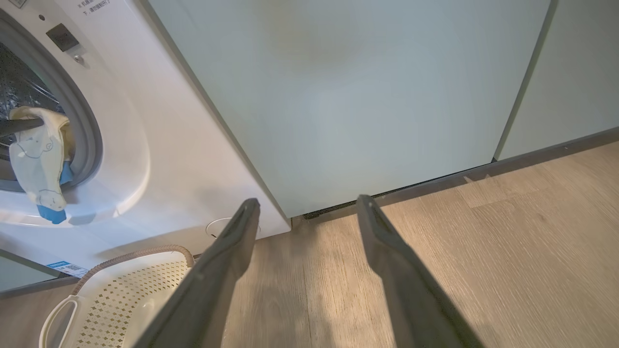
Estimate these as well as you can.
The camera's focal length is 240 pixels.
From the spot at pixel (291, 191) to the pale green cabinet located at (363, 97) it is two hundred eight millimetres.
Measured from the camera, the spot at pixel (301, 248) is five hundred thirty-four millimetres away.
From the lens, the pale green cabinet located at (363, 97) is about three hundred eight millimetres away.
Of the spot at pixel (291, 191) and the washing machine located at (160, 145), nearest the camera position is the washing machine located at (160, 145).
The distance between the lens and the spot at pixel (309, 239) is five hundred forty-two millimetres.
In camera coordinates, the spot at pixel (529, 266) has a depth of three hundred ninety-five millimetres.
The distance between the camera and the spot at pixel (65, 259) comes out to five hundred eighteen millimetres.
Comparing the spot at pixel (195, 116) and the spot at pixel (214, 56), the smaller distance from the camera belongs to the spot at pixel (214, 56).
